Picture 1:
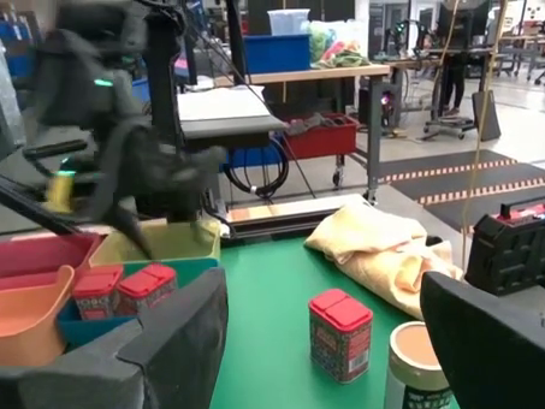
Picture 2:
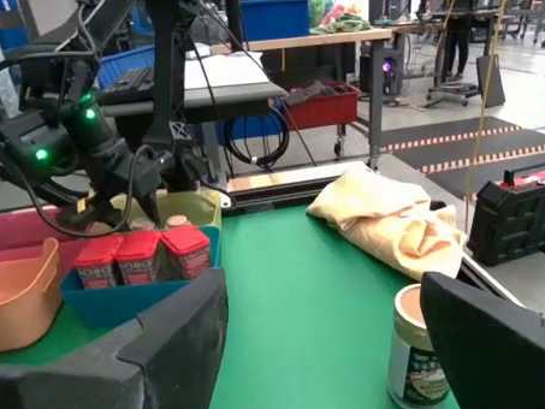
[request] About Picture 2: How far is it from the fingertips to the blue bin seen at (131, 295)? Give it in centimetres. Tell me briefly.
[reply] My estimate: 41.1cm.
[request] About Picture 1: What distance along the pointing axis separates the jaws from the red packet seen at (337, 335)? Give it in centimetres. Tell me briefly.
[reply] Around 24.7cm forward.
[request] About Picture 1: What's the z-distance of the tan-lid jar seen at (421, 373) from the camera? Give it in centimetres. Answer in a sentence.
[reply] The depth is 31.1cm.
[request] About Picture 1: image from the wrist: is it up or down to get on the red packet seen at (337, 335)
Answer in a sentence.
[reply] Go down.
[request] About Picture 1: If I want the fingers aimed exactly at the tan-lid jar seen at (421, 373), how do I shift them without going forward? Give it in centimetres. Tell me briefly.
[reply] About 9.4cm to the right and 17.1cm down.
